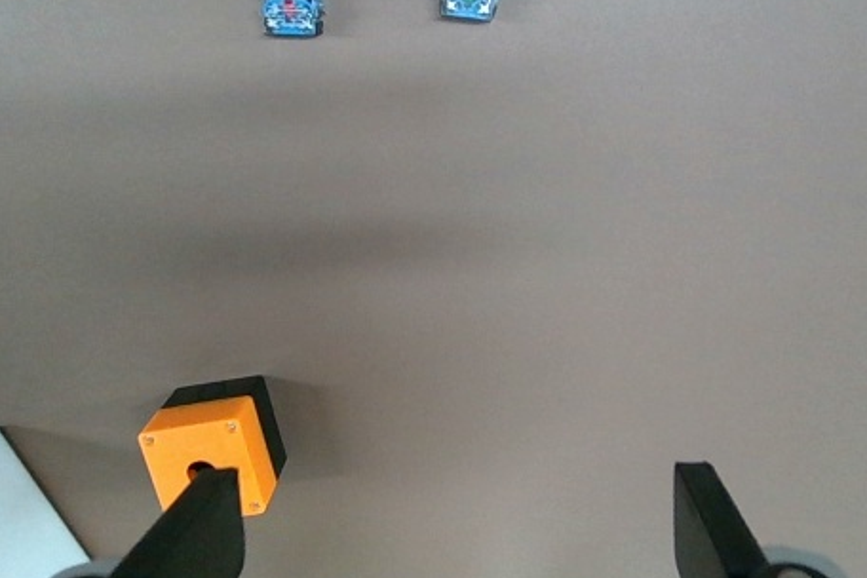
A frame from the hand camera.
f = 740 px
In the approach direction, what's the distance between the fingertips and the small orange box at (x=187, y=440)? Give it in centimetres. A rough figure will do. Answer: 33 centimetres
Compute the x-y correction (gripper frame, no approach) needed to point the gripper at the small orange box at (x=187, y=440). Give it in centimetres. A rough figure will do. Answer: left 21 centimetres and down 14 centimetres
